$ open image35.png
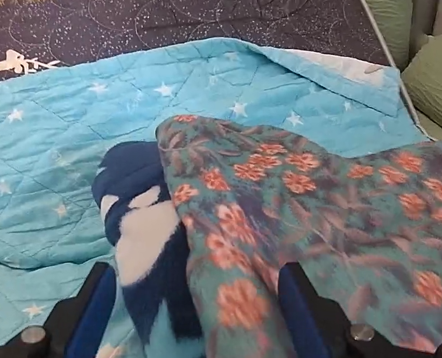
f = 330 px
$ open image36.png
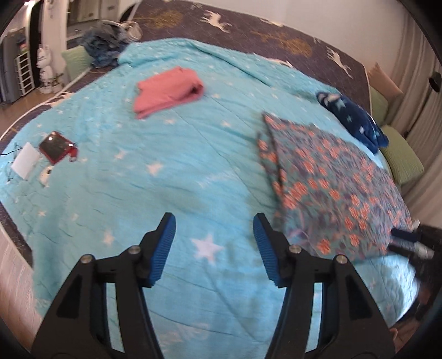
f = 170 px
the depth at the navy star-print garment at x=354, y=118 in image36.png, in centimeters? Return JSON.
{"result_cm": 39.5}
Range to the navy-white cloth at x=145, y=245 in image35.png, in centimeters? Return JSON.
{"result_cm": 15.8}
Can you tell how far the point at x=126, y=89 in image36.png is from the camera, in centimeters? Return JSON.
{"result_cm": 49.4}
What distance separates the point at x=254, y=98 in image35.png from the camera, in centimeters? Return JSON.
{"result_cm": 46.1}
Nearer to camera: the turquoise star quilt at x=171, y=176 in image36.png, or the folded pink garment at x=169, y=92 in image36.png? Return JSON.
{"result": "turquoise star quilt"}
